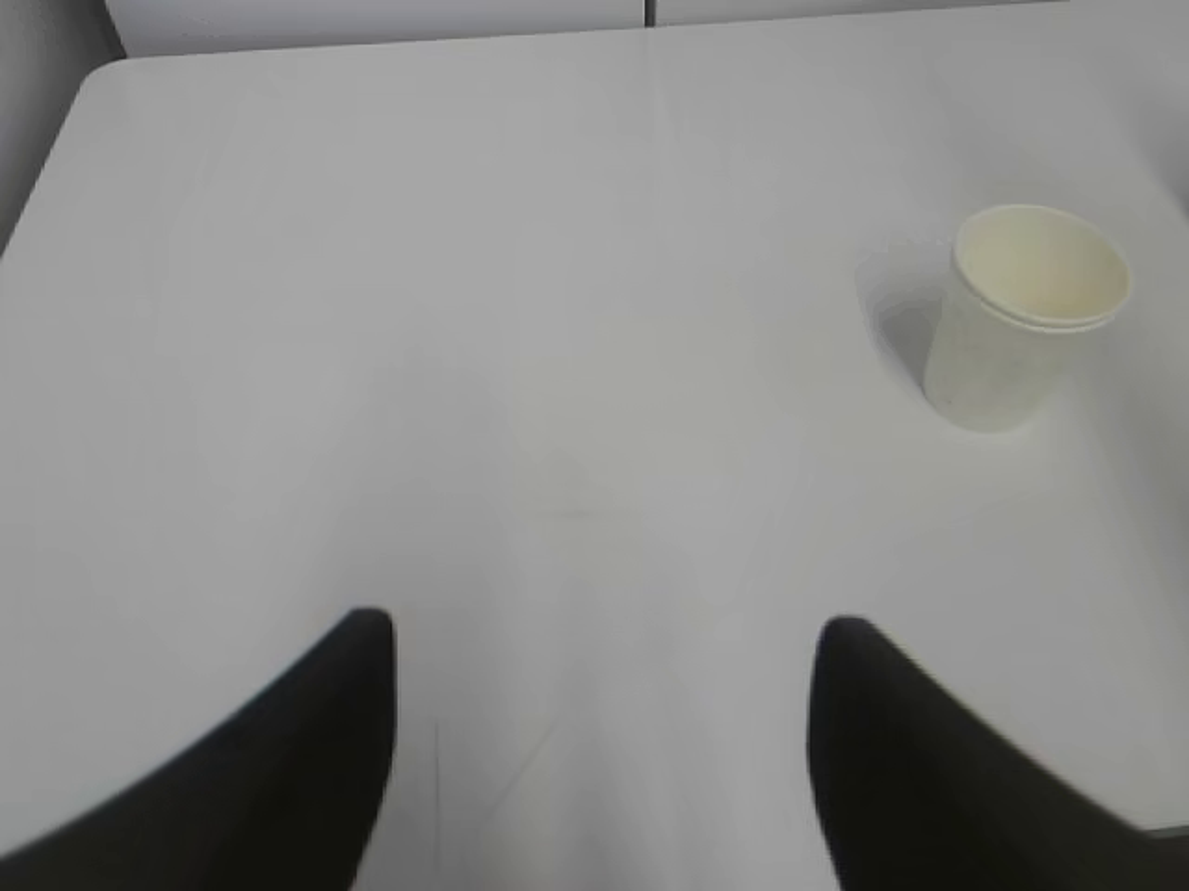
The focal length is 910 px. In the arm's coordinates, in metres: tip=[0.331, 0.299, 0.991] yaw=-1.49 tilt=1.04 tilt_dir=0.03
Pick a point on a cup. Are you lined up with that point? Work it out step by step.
Cup: at (1037, 279)
Going straight down, the gripper lands: below the image
Error right in the image ≈ 0.194 m
Error up in the image ≈ 0.243 m
Image right, in the arm's axes = (cos(yaw), sin(yaw)) = (cos(-1.49), sin(-1.49)) = (0.081, -0.997)
Image up, in the arm's axes = (-sin(yaw), cos(yaw)) = (0.997, 0.081)
Move = error right · image right + error up · image up = 0.194 · (0.081, -0.997) + 0.243 · (0.997, 0.081) = (0.258, -0.174) m
Target = tip + move = (0.331, 0.299) + (0.258, -0.174) = (0.589, 0.125) m
Distance to move = √(0.258² + (-0.174)²) = 0.311 m
Lined up (within 0.02 m)? 0.311 ≥ 0.02, so no
